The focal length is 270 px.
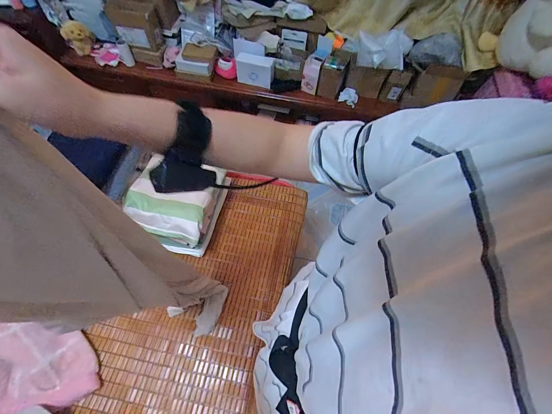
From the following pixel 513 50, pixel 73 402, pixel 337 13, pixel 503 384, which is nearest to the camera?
pixel 503 384

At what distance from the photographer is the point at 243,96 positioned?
1.30 meters

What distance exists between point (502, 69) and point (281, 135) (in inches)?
41.62

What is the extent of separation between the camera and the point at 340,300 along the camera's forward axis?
0.956ft

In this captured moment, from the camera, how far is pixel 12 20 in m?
1.30

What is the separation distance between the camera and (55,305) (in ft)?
1.04

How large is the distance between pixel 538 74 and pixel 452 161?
3.709ft

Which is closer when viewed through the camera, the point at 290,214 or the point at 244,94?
the point at 290,214

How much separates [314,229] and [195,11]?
1210 mm

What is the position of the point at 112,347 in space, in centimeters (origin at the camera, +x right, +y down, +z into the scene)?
(-46.9, 40.4, 78.7)

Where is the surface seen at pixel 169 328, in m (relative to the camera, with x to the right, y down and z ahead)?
(-0.320, 0.367, 0.828)

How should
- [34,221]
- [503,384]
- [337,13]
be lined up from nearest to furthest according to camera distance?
[503,384], [34,221], [337,13]

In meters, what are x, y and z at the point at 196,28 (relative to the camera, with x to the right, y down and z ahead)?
(-0.379, -0.852, 1.313)

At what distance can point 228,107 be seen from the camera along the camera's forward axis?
4.591 ft

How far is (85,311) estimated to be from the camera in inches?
14.99

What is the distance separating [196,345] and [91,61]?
142.3 cm

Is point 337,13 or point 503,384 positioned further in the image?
point 337,13

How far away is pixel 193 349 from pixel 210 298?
148 mm

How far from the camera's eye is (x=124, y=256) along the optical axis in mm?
409

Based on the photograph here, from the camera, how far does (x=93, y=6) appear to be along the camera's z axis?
130.1 cm

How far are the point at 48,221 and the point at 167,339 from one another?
66.7 centimetres

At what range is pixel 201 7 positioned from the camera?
118.8 centimetres
